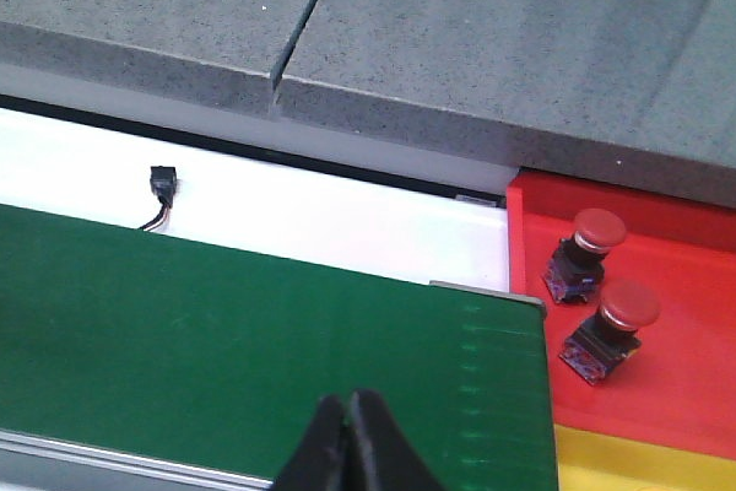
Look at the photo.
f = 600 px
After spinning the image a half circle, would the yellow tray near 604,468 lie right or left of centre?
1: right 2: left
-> 2
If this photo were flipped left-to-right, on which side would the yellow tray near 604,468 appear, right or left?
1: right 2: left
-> 2
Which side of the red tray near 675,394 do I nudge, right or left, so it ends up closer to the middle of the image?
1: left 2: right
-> 2
